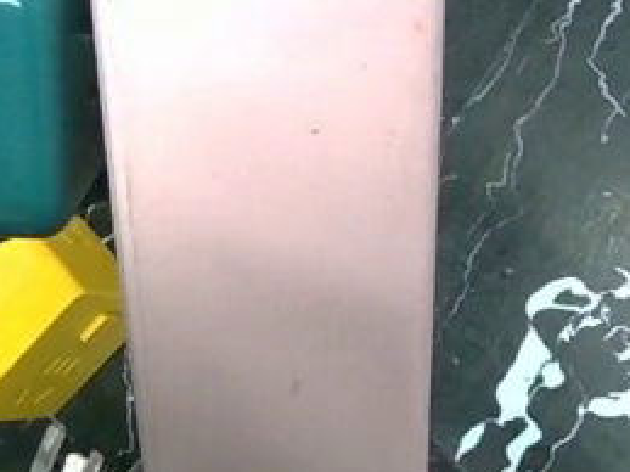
What's the camera depth reading for the socket located at x=263, y=164 (centimetres)? Answer in a sentence.
Answer:
Measured from the camera, the socket located at x=263, y=164 is 8.6 centimeters away.
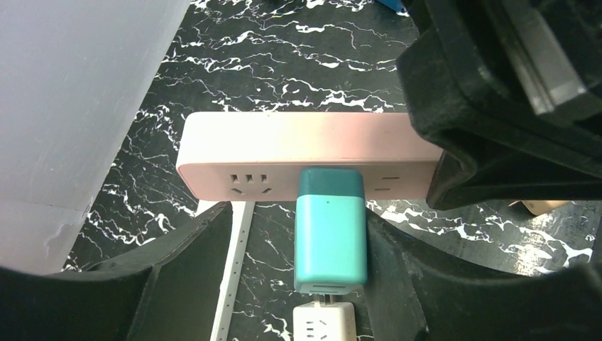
What's the camera depth reading for point x=519, y=237 (centimetres)? Answer in a sentence.
Answer:
Measured from the camera, point x=519, y=237 is 31.2 centimeters away.
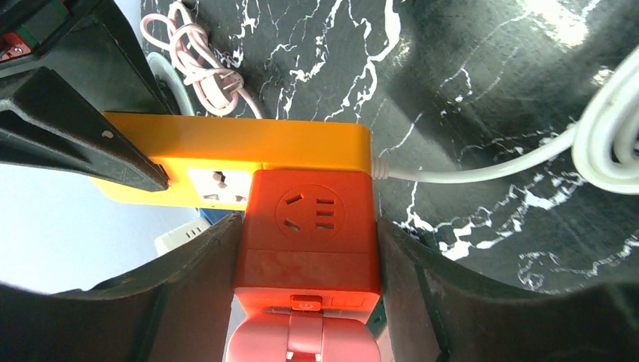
What's the camera depth reading for the red cube located at x=310, y=215 (centimetres)? Answer in a sentence.
Answer:
Measured from the camera, the red cube located at x=310, y=215 is 13.9 centimeters away.
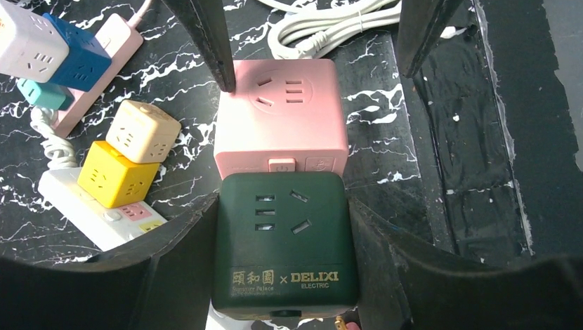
What's the camera depth reading for the dark green socket cube located at x=284, y=241 (centimetres)? Answer in a sentence.
Answer:
Measured from the camera, the dark green socket cube located at x=284, y=241 is 11.7 centimeters away.
